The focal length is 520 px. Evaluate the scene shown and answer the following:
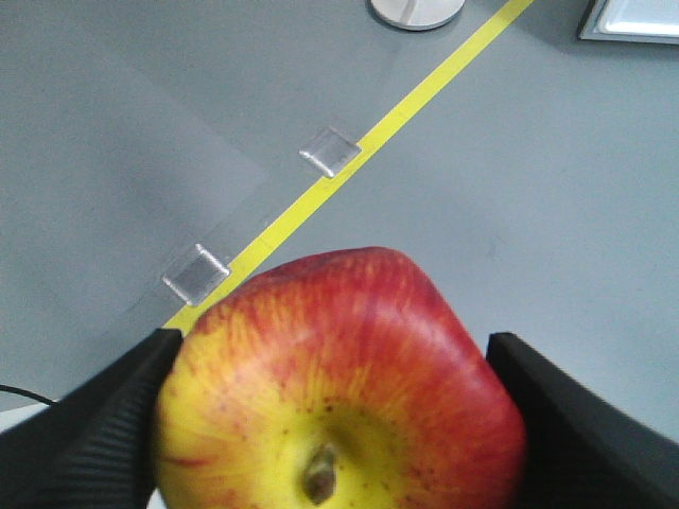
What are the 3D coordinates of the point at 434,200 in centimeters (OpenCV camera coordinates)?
(22.7, -8.2, 125.4)

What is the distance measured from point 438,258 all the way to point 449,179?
214 mm

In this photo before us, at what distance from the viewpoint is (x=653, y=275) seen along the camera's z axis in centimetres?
114.4

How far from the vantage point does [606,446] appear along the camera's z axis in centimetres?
7.7

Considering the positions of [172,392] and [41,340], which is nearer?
[172,392]

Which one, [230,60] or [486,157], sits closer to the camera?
[486,157]

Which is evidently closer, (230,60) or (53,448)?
(53,448)

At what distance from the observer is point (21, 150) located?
1375 mm

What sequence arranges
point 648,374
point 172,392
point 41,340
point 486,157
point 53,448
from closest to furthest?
point 53,448
point 172,392
point 648,374
point 41,340
point 486,157

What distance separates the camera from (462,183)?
1271mm

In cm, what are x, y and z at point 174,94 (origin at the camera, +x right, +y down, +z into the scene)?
(-45.1, -38.4, 143.9)

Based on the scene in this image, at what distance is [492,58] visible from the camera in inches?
57.04

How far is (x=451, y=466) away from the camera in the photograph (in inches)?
3.77

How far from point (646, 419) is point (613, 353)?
13.2 centimetres

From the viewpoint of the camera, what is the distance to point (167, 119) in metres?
1.402

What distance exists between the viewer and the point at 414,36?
1.496 metres

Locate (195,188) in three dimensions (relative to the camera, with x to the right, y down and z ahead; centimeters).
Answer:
(-35.6, -11.6, 129.9)

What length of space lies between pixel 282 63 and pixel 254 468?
148.5 cm

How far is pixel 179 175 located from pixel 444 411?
1304mm

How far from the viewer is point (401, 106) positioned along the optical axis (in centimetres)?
138.9

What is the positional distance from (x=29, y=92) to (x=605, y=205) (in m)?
1.533

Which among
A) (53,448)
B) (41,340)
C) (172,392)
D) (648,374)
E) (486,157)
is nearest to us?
(53,448)

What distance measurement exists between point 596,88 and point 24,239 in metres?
1.477
